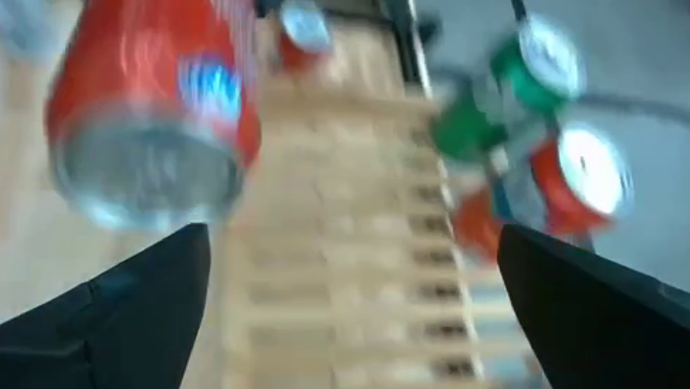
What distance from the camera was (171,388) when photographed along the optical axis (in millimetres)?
85

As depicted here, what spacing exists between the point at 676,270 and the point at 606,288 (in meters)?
2.194

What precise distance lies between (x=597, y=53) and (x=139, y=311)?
8.508 ft

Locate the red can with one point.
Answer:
(156,74)

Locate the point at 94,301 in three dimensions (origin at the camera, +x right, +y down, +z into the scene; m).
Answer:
(-0.037, 0.016, 0.067)

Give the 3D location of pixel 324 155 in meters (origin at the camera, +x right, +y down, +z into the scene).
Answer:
(-0.021, -0.039, 0.451)

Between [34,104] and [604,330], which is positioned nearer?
[604,330]

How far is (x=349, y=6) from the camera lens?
656mm

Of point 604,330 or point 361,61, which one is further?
point 361,61

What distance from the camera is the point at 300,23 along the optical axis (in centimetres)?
47.6

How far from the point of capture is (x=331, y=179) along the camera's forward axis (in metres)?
0.443

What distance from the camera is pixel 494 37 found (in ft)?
6.739

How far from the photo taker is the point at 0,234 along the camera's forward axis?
0.423m

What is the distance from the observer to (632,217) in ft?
6.216

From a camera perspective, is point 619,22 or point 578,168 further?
point 619,22

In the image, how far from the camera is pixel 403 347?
42.1cm

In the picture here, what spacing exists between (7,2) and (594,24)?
256.1 cm

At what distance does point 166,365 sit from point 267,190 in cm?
35.3
